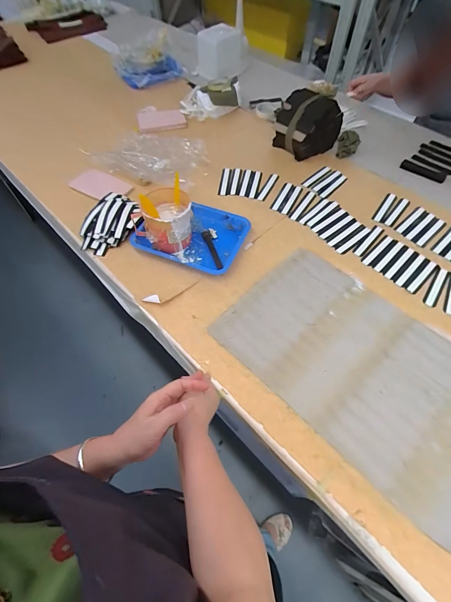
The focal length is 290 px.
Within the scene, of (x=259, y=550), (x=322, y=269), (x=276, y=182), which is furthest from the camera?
(x=276, y=182)

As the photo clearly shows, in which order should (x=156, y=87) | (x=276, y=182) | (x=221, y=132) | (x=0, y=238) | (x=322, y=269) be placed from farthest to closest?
(x=0, y=238) → (x=156, y=87) → (x=221, y=132) → (x=276, y=182) → (x=322, y=269)

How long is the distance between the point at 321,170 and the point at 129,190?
0.62 meters

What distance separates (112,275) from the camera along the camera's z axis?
74.0 centimetres

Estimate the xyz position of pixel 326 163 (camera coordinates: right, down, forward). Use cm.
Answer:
(34.6, -46.8, 100.5)

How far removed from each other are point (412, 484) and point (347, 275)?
18.05 inches

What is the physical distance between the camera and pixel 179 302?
27.58 inches

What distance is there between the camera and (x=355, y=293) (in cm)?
72.3

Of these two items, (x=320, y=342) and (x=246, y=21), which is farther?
(x=246, y=21)

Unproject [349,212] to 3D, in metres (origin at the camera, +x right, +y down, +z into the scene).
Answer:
(0.370, -0.266, 0.881)

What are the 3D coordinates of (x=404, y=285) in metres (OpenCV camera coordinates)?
(0.449, -0.038, 0.737)

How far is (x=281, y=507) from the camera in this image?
1092 millimetres

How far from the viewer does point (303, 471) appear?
0.52m

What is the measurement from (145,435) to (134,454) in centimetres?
2.8

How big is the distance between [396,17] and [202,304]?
247.4cm

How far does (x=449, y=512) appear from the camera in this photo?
19.10 inches

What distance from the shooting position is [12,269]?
172.7 cm

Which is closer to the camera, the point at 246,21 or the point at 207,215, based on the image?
the point at 207,215

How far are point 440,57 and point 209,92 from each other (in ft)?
2.70

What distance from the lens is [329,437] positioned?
1.813 ft

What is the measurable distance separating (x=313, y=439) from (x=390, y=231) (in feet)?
2.03

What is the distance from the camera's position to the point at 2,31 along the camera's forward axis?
1231 mm

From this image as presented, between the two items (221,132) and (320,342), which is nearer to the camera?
(320,342)
